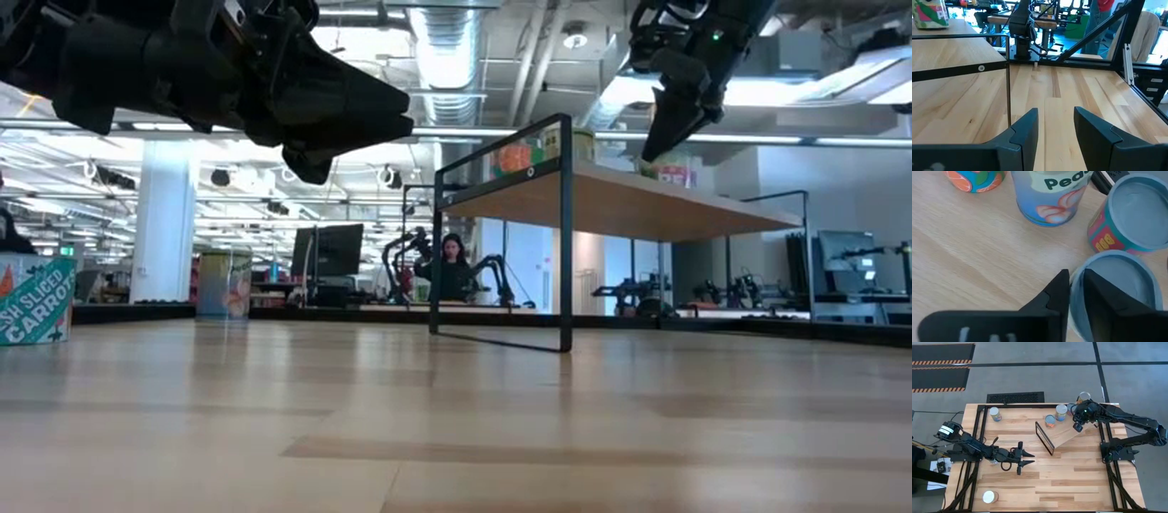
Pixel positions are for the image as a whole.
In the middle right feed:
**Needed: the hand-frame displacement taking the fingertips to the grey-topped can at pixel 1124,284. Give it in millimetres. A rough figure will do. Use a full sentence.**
Along the gripper's own axes, the grey-topped can at pixel 1124,284 is offset from the fingertips by 34 mm right, 8 mm down and 5 mm forward.

